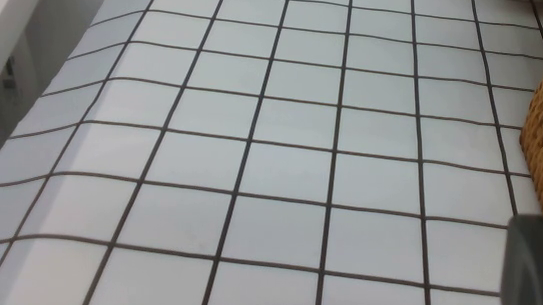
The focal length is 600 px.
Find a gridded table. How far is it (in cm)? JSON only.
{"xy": [301, 115], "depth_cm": 42.9}
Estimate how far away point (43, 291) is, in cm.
31.1
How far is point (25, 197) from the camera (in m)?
0.361
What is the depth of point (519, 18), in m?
0.558
